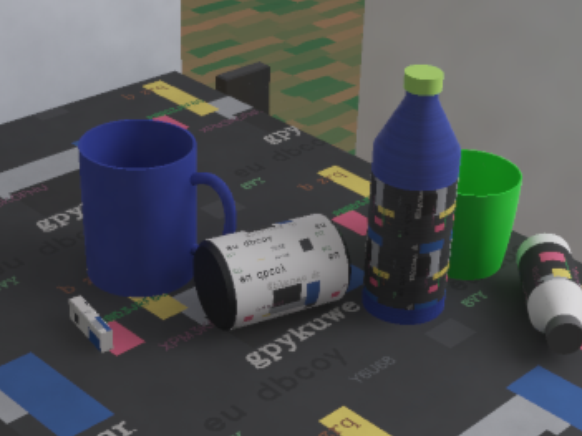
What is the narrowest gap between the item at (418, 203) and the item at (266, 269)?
approximately 1.5 centimetres
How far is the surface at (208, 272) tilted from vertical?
approximately 0 deg
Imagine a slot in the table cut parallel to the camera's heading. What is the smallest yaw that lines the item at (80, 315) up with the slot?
approximately 34 deg
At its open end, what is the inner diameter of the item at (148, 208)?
approximately 8.9 centimetres
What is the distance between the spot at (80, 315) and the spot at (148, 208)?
approximately 10.0 centimetres
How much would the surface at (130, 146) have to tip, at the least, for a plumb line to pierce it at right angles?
approximately 90 deg
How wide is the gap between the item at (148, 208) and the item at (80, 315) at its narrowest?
approximately 3.8 centimetres
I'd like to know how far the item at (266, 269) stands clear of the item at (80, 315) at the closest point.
approximately 8.1 centimetres
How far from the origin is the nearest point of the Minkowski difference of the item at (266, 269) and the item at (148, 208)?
approximately 0.8 centimetres
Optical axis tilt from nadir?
approximately 61 deg
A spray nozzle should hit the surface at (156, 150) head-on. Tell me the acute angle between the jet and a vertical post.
approximately 90 deg
